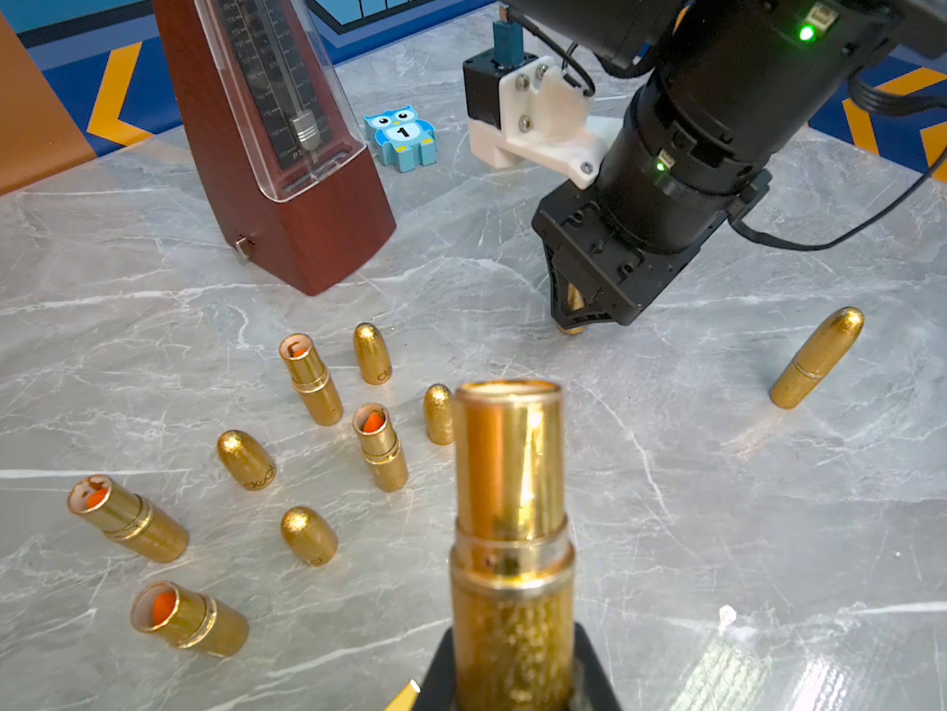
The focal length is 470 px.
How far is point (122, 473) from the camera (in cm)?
25.7
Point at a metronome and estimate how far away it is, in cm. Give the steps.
Location: (286, 169)
Endpoints: (191, 149), (338, 86)
Size in the image = sqrt((338 - 191)**2 + (149 - 86)**2) = 160 px
True size ~ 10.2 cm
Depth = focal length * true size / size in the image = 470 * 10.2 / 160 = 30.0 cm
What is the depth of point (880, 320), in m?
0.344
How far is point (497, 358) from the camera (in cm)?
31.0
